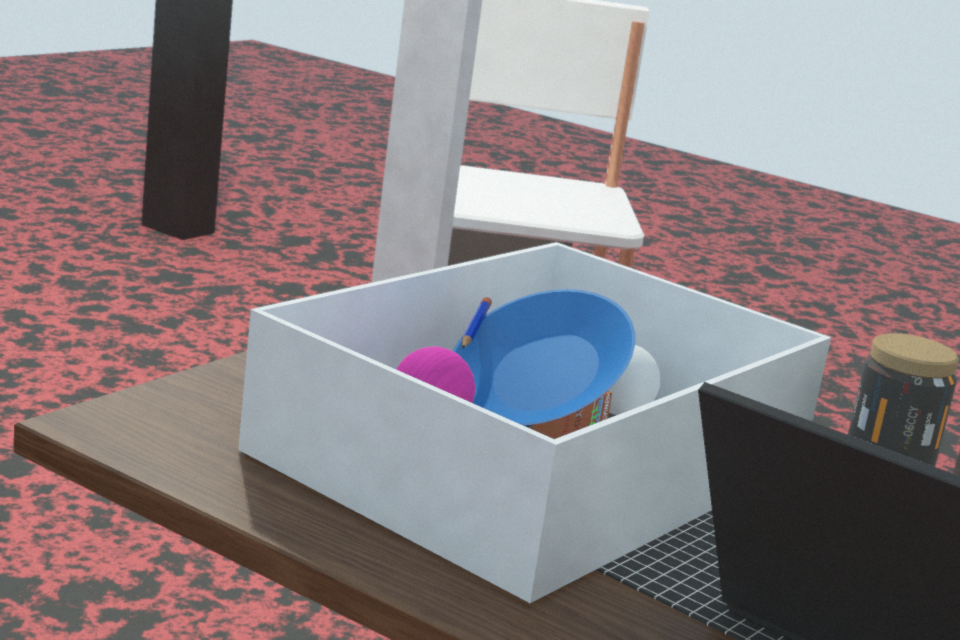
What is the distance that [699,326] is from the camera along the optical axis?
4.513 feet

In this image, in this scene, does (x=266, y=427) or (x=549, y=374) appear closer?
(x=266, y=427)

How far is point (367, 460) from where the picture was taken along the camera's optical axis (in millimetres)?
1114

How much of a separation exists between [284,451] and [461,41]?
5.212ft

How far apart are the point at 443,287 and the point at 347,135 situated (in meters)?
4.271

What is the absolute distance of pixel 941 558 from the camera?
880mm

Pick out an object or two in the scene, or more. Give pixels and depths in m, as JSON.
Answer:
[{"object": "plate", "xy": [548, 354], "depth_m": 1.289}, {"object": "jar", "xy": [905, 395], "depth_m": 1.255}]

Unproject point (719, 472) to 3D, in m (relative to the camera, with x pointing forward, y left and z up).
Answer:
(0.963, -0.154, -0.098)

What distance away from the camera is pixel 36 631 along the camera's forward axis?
217.1 cm

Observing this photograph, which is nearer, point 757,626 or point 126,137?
point 757,626

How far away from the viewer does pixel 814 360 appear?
50.67 inches

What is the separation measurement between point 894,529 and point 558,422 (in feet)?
1.385

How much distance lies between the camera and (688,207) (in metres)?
5.184

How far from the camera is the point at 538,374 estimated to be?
127.4cm

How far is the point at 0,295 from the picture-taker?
11.352 feet

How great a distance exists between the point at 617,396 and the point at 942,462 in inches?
83.59

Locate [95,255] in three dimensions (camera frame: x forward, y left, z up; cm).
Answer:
(382.7, 98.0, 16.4)

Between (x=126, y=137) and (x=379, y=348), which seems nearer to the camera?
(x=379, y=348)
